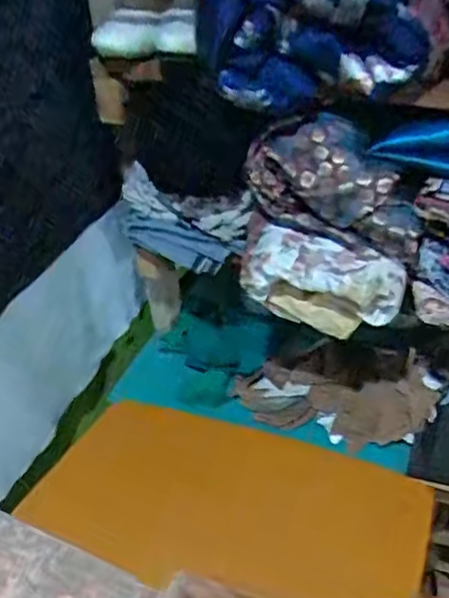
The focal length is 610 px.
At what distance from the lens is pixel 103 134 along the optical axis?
94.9 cm

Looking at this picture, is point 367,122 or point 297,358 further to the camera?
point 297,358

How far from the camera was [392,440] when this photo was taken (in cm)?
92.8

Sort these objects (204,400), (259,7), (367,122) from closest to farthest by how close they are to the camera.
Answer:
(259,7)
(367,122)
(204,400)

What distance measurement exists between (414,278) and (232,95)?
12.26 inches

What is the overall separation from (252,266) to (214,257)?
142 mm

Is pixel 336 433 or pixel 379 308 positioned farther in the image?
pixel 336 433

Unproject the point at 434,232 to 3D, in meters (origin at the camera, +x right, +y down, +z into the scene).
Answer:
(0.256, -0.078, 0.769)

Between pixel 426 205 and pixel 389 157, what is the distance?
0.251 ft

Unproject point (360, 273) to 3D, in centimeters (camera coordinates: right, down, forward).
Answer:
(17.0, -2.9, 77.8)

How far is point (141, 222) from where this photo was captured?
0.960 metres

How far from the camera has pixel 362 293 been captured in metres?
0.780

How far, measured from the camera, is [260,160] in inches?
30.78

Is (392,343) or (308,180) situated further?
(392,343)

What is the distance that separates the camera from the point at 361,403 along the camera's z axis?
0.990 meters

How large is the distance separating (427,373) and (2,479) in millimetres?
705

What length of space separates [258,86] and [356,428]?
1.709 ft

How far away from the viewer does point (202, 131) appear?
33.23 inches

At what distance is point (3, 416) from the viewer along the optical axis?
91.8 centimetres

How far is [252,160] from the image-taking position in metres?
0.790

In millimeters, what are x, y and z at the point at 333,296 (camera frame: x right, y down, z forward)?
(139, -1, 791)

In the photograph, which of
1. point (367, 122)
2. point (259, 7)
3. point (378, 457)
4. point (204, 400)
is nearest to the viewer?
point (259, 7)

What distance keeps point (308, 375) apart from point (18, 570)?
1.894ft
